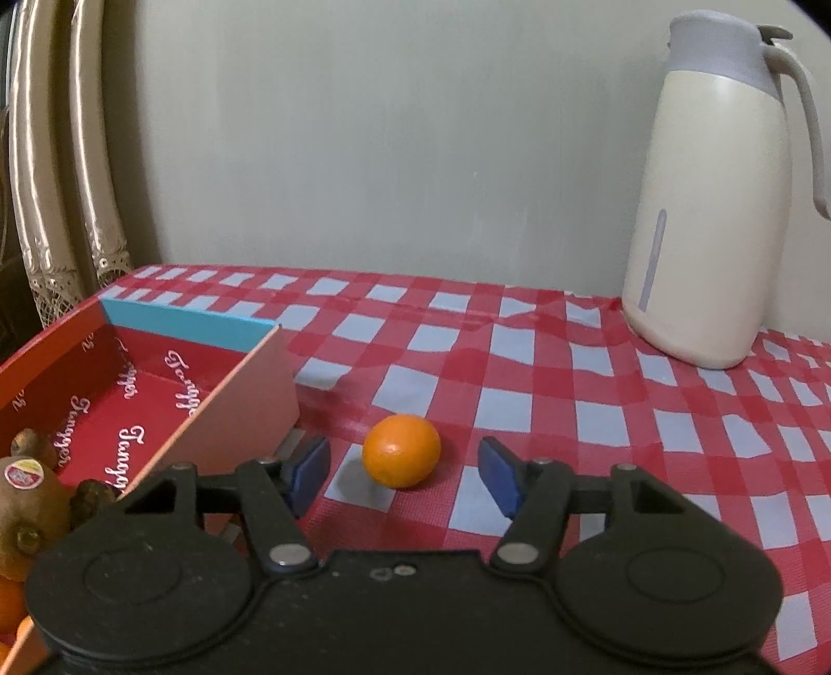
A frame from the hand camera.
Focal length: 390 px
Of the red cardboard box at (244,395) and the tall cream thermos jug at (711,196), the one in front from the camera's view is the red cardboard box.
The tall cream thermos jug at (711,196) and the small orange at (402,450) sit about 24.2 cm from each other.
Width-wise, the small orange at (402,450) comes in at 3.1 cm.
